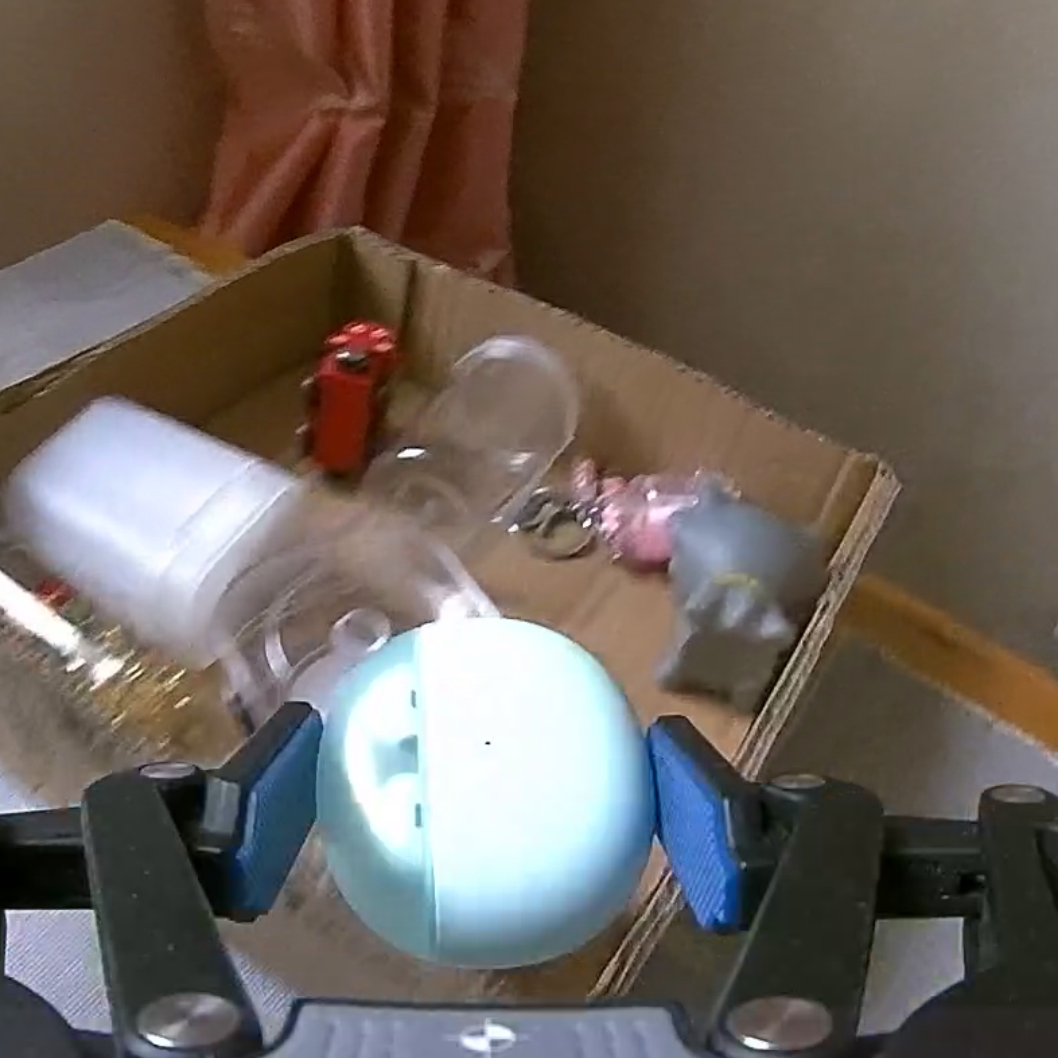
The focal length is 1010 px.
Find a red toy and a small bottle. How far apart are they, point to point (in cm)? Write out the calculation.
Red toy: at (345, 397), depth: about 35.7 cm
Small bottle: at (172, 707), depth: about 27.5 cm
Gap in the image plane: about 10.4 cm
Depth gap = 35.7 - 27.5 = 8.2 cm
Total distance = sqrt(gap in the image plane^2 + depth gap^2) = sqrt(10.4^2 + 8.2^2) = 13.2 cm
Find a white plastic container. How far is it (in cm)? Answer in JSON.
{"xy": [135, 506], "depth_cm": 29.4}
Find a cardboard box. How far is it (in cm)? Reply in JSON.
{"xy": [225, 361], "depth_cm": 39.2}
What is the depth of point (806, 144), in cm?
80.1
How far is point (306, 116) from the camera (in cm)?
69.2
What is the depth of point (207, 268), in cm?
51.0
